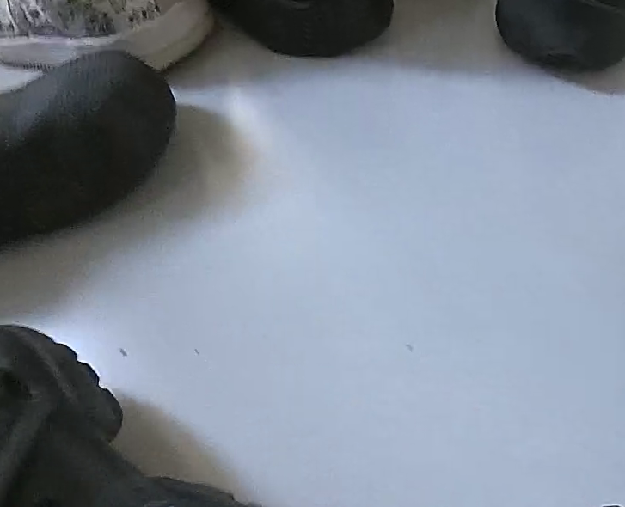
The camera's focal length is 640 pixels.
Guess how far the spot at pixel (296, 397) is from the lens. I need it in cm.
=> Looks like 26.8 centimetres.
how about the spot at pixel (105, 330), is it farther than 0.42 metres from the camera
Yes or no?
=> No.
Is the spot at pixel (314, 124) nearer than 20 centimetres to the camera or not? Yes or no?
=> No.
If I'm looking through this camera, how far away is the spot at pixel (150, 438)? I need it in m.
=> Maybe 0.271 metres.
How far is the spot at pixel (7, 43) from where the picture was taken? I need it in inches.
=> Depth: 18.3 inches.
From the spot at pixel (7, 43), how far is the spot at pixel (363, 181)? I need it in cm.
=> Straight line: 34.0 centimetres.
